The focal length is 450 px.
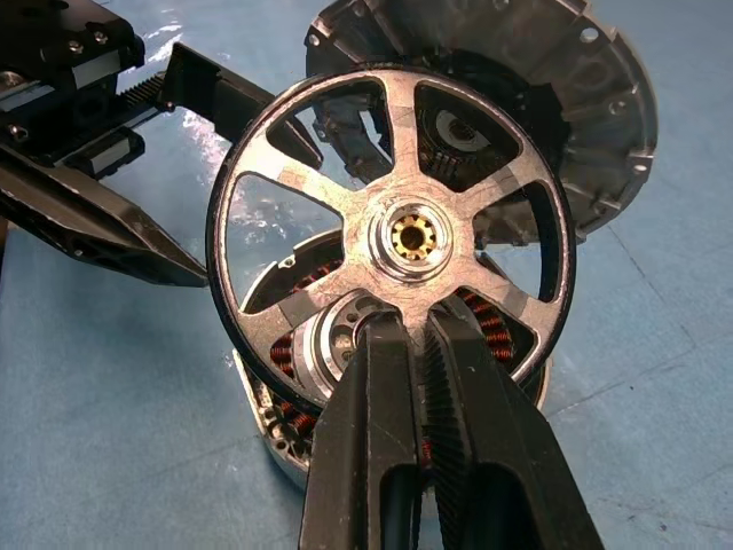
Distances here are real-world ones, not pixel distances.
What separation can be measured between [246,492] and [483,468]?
0.110 m

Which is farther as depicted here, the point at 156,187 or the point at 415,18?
the point at 156,187

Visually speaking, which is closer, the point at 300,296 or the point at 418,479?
the point at 418,479

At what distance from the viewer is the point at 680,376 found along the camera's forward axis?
170 mm

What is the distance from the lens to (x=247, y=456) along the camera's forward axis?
0.151 meters

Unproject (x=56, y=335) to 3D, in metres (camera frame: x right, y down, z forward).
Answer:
(-0.121, 0.024, 0.178)

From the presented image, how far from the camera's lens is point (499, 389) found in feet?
0.230

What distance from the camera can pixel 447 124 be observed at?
0.099 metres

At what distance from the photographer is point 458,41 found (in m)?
0.099

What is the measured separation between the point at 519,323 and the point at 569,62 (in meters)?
0.055

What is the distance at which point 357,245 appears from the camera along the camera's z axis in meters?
0.092

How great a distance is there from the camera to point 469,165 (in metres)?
0.102

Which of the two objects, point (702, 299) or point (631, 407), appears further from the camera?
point (702, 299)

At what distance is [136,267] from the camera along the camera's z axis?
13.8cm

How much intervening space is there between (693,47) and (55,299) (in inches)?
16.74

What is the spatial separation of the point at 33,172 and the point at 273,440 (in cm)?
10.3

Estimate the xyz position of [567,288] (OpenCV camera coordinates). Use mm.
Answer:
(43, 3, 94)

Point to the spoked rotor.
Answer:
(391, 246)
